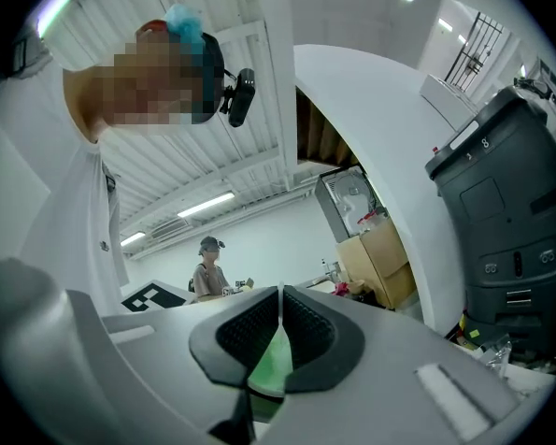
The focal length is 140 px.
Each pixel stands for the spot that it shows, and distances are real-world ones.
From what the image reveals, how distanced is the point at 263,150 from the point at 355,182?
139.1cm

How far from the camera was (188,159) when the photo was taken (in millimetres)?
1656

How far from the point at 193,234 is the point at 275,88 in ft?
10.540

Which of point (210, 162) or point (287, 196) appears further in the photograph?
point (287, 196)

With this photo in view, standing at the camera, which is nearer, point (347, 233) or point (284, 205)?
point (347, 233)

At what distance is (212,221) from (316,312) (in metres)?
3.515

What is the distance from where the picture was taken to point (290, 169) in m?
2.287

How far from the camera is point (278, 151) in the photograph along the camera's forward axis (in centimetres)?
201.6

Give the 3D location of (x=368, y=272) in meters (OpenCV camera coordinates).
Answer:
(0.499, 0.281, 0.682)

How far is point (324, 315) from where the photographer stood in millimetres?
66

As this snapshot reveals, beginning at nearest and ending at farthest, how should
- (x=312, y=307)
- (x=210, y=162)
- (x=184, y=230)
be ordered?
(x=312, y=307) → (x=210, y=162) → (x=184, y=230)

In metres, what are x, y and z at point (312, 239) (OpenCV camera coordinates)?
(0.731, 0.369, 2.946)

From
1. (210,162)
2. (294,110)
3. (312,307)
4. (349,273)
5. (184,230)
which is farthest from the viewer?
(184,230)

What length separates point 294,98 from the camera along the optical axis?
1.154 metres

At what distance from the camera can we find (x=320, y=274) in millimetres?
2730

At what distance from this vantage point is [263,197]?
333.7 centimetres

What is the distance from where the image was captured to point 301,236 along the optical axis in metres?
3.007

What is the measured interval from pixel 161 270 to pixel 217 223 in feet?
7.105

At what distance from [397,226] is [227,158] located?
7.013ft

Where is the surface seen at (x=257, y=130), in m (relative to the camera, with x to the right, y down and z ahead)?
(-0.274, -1.189, 1.639)

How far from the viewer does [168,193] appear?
2106 mm

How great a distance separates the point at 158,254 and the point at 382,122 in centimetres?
500.2

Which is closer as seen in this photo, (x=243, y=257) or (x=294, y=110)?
(x=294, y=110)
